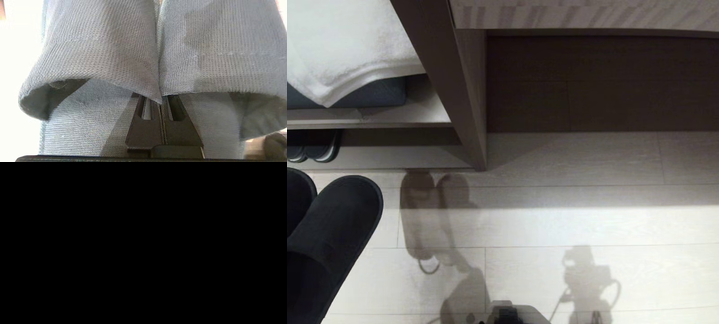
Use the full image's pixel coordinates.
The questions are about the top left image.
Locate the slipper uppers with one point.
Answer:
(101, 52)

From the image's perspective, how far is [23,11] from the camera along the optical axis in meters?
0.462

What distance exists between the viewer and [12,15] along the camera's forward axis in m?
0.475

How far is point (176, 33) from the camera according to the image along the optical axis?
0.432 feet
